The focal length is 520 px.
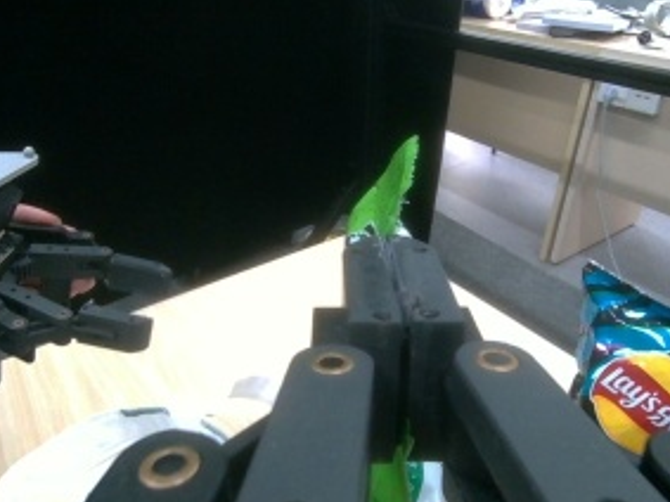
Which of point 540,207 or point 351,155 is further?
point 540,207

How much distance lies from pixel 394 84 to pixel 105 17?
0.747 metres

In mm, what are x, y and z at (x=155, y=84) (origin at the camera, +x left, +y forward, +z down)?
(433, 1237, -403)

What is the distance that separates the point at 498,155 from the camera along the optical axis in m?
2.585

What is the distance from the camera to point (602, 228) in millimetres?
1853

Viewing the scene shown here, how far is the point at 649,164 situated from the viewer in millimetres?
1384

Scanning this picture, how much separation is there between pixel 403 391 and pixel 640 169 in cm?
158.5

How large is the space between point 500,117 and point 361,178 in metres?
0.533

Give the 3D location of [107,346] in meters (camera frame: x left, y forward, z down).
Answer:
(0.131, 0.299, 0.055)

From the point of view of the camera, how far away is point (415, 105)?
4.662 feet

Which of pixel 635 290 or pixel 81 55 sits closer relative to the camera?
pixel 635 290

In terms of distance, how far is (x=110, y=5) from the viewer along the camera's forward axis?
3.665 ft

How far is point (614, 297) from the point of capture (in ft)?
1.002

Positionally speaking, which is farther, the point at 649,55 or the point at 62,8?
the point at 649,55

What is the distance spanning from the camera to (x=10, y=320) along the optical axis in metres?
0.271

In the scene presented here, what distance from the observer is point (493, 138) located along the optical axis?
176.6cm

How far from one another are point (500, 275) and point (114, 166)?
1.219m
